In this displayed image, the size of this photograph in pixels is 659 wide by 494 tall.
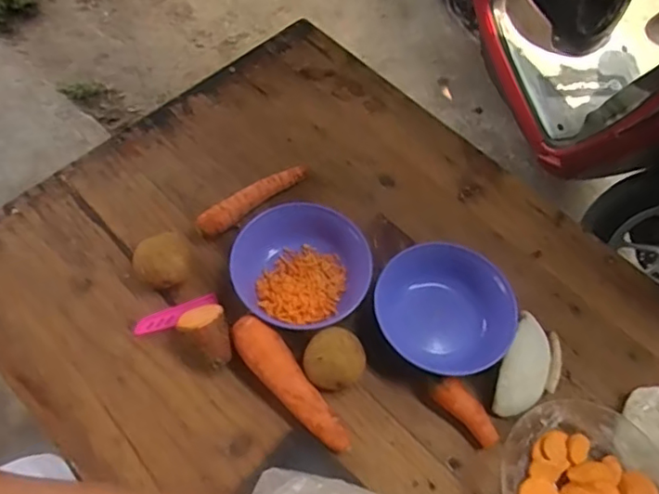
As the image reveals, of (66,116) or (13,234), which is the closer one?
(13,234)

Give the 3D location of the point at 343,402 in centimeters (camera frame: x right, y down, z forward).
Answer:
(1.5, 16.2, 61.9)

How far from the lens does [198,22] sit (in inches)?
91.57

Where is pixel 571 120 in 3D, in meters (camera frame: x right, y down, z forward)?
(0.712, -0.373, 1.755)

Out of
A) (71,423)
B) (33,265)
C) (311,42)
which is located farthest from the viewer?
(311,42)

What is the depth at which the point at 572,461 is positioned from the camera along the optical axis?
60.3 centimetres

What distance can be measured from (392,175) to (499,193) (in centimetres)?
14.6

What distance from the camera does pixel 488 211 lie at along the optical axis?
30.55 inches

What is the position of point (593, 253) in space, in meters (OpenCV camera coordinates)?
(0.342, 0.008, 0.771)

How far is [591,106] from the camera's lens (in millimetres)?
1833

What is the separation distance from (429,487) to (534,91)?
4.951 feet

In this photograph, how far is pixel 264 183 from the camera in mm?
727

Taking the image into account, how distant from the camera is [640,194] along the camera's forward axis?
5.213ft

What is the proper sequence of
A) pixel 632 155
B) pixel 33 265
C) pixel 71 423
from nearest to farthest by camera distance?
pixel 71 423
pixel 33 265
pixel 632 155

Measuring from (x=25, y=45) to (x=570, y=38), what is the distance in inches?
72.80

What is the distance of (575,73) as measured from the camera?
75.61 inches

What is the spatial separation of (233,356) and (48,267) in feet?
0.766

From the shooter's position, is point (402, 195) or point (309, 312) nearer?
point (309, 312)

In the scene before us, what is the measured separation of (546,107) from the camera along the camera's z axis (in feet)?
5.798

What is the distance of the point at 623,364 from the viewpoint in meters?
0.687

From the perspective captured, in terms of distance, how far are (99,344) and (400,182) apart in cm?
41.4

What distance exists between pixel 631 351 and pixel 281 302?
1.363ft

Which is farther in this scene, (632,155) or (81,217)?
(632,155)
